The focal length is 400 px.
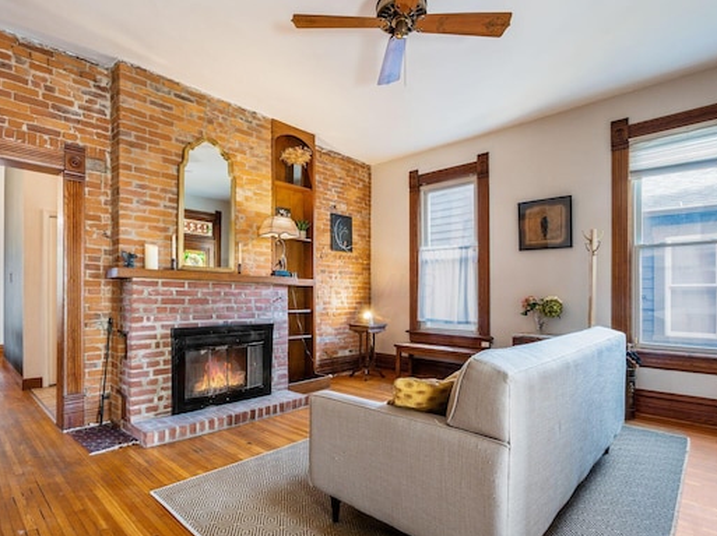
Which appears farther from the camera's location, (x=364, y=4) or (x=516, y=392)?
(x=364, y=4)

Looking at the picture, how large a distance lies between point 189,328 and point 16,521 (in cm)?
175

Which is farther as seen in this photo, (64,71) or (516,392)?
(64,71)

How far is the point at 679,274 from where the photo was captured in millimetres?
3725

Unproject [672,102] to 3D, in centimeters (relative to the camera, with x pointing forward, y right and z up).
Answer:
(379, 285, 150)

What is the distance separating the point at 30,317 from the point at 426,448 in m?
5.16

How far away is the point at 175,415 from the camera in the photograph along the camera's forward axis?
3.28 metres

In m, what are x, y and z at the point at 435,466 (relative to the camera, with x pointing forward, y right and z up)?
(1.49, 0.29, -0.76)

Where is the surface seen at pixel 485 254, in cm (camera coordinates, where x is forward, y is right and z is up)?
(487, 152, 15)

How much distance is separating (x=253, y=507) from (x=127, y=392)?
1.74 m

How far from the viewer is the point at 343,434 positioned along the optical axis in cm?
181

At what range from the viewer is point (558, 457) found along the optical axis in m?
1.74

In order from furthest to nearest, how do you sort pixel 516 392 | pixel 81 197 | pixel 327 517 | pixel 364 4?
pixel 81 197, pixel 364 4, pixel 327 517, pixel 516 392

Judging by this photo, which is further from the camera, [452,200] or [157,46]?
[452,200]

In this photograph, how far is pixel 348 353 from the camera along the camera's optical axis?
565cm

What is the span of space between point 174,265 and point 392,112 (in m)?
2.72

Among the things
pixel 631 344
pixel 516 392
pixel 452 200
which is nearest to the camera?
pixel 516 392

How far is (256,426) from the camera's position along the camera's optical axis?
336cm

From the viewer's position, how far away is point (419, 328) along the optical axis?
5.45 m

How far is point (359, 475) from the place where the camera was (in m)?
1.74

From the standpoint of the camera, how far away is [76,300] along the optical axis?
3.19 metres

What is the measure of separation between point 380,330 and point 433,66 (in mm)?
3219

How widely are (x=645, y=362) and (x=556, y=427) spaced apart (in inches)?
110
